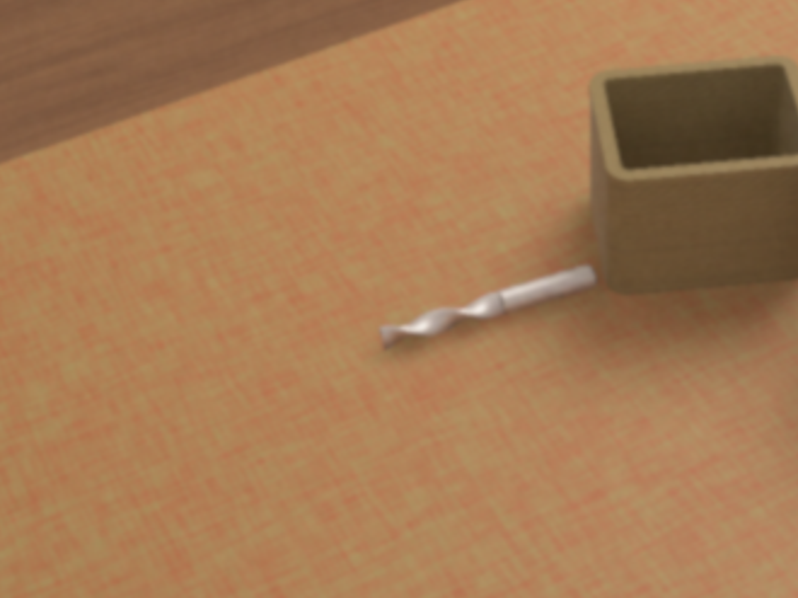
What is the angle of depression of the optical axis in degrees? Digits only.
44
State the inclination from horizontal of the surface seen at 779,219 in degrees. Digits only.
90
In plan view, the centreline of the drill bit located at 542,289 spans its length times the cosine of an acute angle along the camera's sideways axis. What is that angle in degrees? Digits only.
19
